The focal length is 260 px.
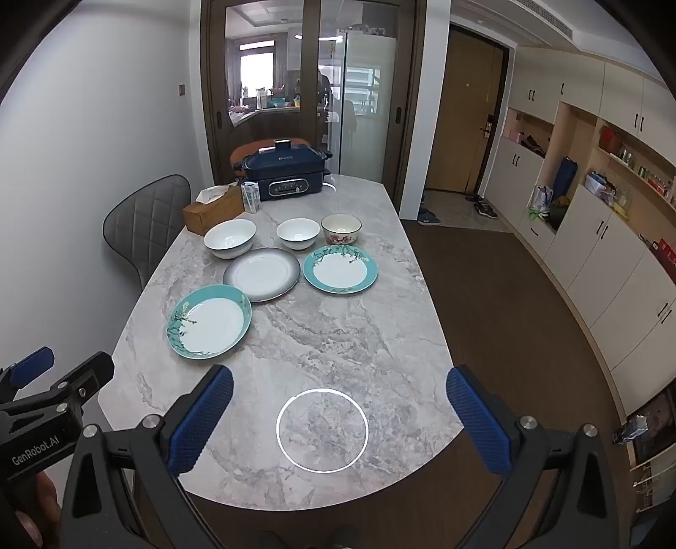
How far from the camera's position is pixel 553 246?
1818mm

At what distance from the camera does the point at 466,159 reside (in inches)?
105.63

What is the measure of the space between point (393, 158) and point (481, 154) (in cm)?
169.3

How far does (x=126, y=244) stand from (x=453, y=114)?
3228 millimetres

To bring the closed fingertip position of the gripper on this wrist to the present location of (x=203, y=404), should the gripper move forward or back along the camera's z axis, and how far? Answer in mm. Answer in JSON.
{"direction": "back", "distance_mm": 48}

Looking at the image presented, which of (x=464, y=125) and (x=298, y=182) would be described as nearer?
(x=298, y=182)

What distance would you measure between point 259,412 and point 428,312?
0.421 meters

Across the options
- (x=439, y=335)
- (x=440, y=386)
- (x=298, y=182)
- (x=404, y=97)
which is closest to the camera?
(x=440, y=386)

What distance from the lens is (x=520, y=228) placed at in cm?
229.3

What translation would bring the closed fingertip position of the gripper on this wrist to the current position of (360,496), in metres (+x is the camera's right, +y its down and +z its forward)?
(0.032, 0.277, 0.179)

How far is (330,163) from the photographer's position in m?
1.998

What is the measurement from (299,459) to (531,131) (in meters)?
3.539

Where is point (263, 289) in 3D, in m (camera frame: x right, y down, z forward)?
(-0.183, -0.008, 0.608)

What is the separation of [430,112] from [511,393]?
199.7 centimetres

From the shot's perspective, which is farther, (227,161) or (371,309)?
(227,161)

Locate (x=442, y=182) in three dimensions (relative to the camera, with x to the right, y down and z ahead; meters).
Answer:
(1.323, -1.423, 2.933)

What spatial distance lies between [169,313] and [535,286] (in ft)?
8.063

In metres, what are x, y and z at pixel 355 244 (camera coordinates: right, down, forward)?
(0.047, -0.141, 0.750)

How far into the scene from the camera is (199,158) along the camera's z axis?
162.5 cm

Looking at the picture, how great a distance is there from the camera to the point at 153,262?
913mm

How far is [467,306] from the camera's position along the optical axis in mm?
1595

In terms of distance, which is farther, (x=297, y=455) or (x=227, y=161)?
(x=227, y=161)

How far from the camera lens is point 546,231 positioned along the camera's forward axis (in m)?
1.888

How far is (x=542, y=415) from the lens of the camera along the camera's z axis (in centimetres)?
101.8

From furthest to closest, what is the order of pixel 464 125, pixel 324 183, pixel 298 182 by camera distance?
pixel 464 125
pixel 324 183
pixel 298 182

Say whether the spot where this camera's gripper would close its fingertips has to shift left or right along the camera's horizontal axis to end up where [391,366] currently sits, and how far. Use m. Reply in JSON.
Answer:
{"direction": "right", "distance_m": 0.100}

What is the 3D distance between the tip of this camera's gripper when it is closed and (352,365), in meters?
0.365
